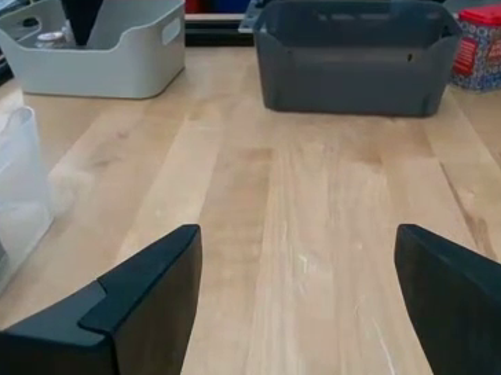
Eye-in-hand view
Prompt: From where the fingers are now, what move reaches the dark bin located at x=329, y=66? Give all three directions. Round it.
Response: The dark bin located at x=329, y=66 is 0.06 m right, 0.01 m up and 0.33 m forward.

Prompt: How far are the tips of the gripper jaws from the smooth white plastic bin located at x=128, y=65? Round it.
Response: 0.41 m away.

